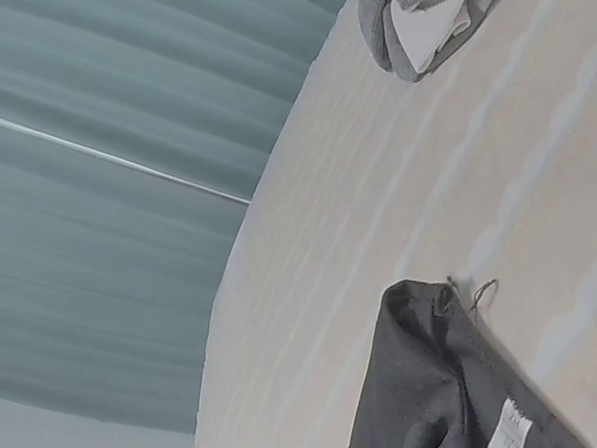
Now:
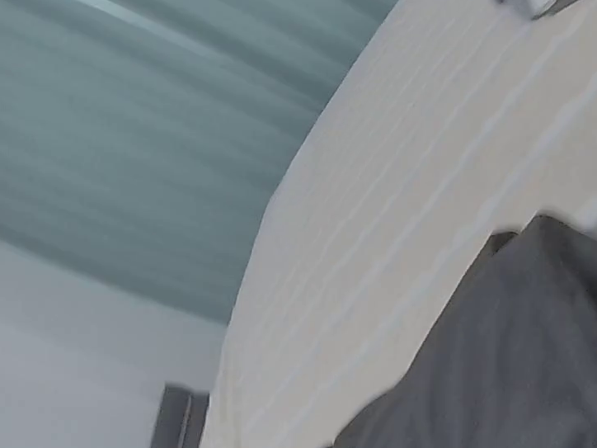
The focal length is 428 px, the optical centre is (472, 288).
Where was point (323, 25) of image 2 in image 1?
[243, 119]
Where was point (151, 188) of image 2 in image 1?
[98, 304]
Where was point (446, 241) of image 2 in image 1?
[370, 303]
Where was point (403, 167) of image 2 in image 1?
[327, 242]
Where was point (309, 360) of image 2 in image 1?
[272, 445]
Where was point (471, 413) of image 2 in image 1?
out of view
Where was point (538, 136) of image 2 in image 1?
[432, 188]
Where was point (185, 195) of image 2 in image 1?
[133, 306]
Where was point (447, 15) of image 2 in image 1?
[348, 90]
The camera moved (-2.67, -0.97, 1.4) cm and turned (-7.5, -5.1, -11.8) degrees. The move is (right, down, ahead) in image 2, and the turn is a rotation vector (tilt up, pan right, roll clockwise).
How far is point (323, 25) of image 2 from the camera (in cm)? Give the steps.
Match in image 1: (243, 119)
Lens distortion: too large to triangulate
Depth by eye ≈ 133.6 cm
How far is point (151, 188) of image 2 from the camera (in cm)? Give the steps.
Match in image 1: (98, 304)
Lens distortion: too large to triangulate
Depth by eye ≈ 168.0 cm
